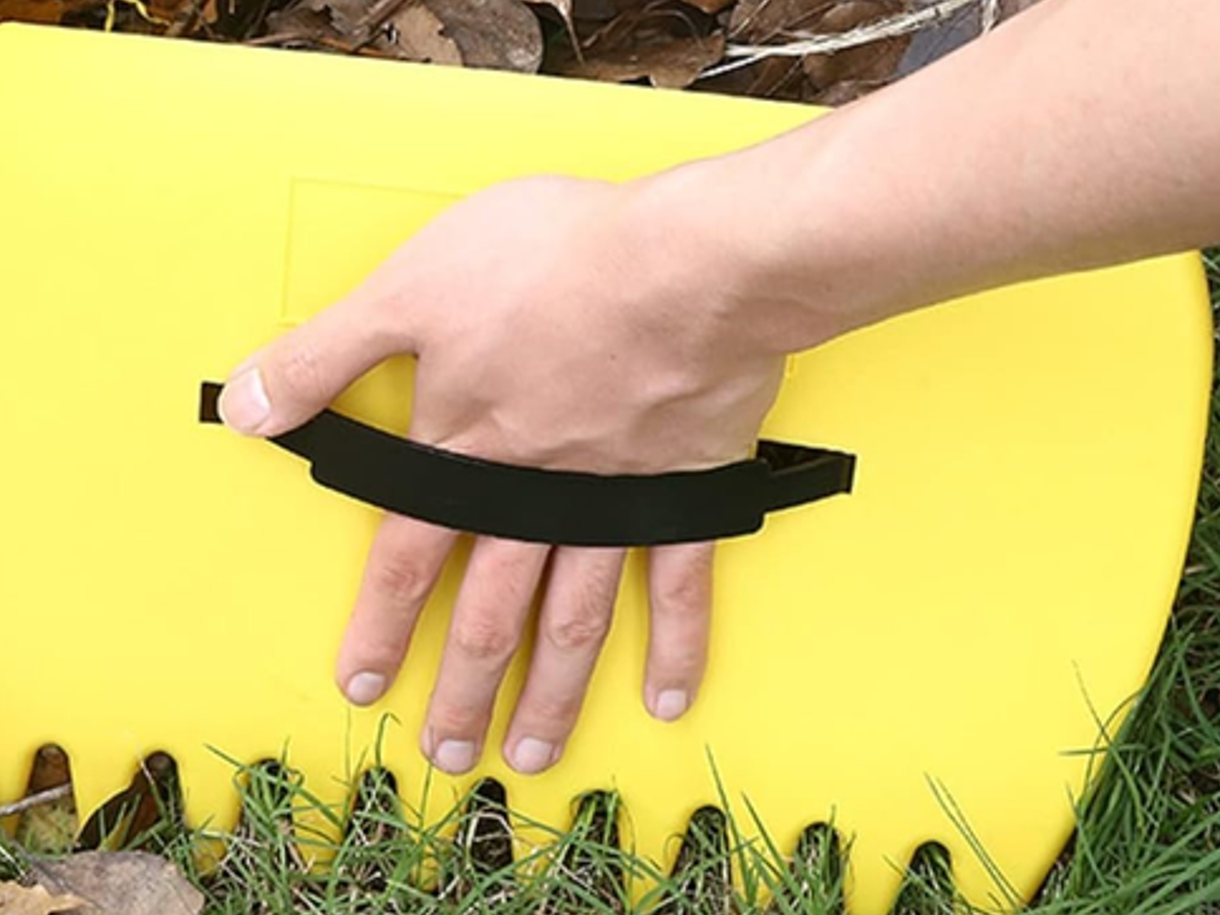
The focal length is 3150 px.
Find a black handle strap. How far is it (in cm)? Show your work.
Location: (555, 490)
Opposite edges: (197, 419), (848, 490)
Size in the image = √((848 - 197)² + (490 - 419)²) = 655 px
Actual size ≈ 16.9 cm
Distance = focal length · actual size / size in the image = 3150 · 16.9 / 655 = 81.3 cm
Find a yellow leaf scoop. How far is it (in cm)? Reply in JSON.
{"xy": [260, 560], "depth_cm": 85.0}
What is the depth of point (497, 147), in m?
0.84
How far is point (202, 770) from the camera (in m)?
0.87
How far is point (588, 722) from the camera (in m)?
0.86
